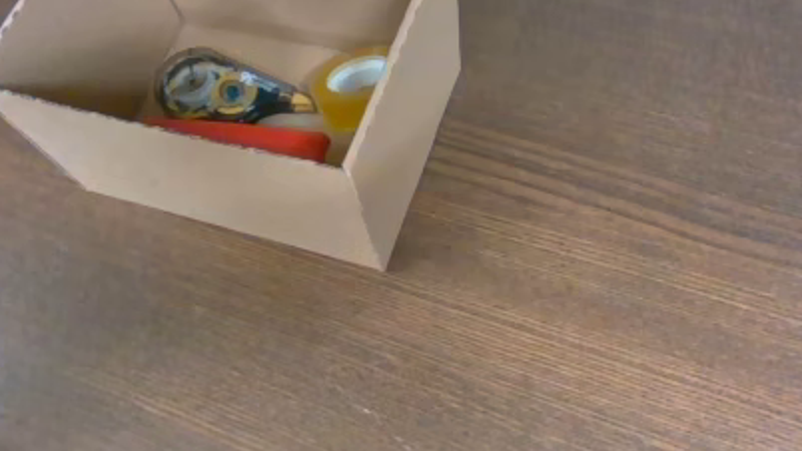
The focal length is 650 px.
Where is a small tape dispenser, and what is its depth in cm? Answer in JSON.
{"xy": [212, 88], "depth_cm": 38.4}
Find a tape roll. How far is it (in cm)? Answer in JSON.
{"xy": [344, 78], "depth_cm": 36.2}
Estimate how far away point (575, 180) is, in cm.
34.2
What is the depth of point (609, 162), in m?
0.34
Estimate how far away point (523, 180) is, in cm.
34.7
